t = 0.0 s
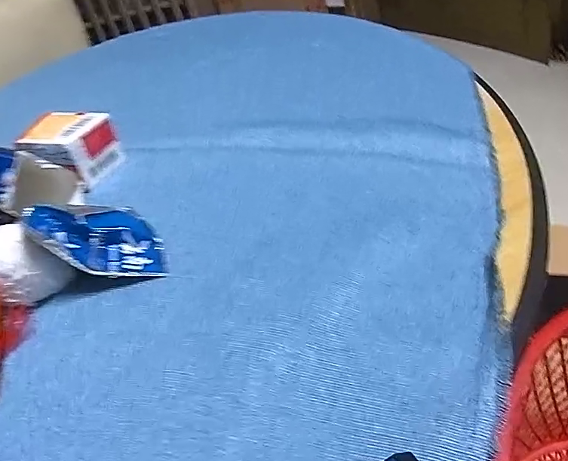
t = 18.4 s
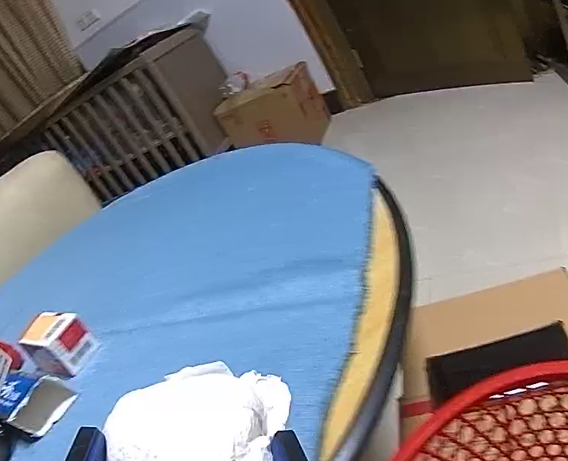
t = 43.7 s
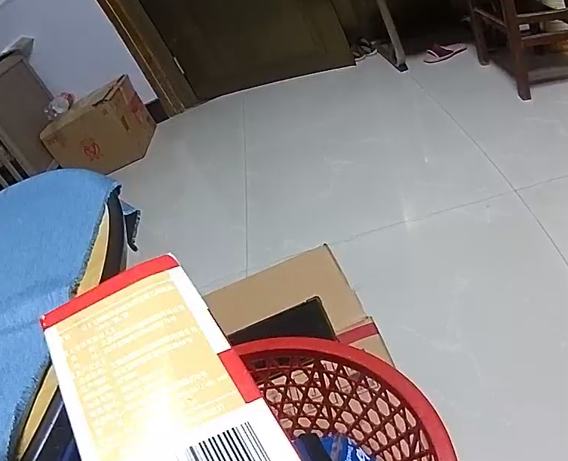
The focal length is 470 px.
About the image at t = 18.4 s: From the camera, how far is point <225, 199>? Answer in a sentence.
That's 61.0 centimetres.
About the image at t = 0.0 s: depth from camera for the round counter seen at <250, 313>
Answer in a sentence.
It's roughly 21.6 centimetres from the lens.
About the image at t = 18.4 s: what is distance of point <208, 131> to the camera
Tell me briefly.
Looks like 232.6 centimetres.
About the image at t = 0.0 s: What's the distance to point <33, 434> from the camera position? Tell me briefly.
Maybe 17.4 centimetres.
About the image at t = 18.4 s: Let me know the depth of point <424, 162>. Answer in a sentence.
The camera is 179.1 centimetres from point <424, 162>.
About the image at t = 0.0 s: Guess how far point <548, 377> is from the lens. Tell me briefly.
Around 24.6 centimetres.
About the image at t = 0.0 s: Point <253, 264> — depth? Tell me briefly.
Roughly 24.1 centimetres from the viewpoint.
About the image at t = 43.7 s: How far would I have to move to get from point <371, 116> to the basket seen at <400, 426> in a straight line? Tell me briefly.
164.6 centimetres
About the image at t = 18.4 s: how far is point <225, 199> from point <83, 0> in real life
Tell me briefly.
Around 264.9 centimetres, point to point.
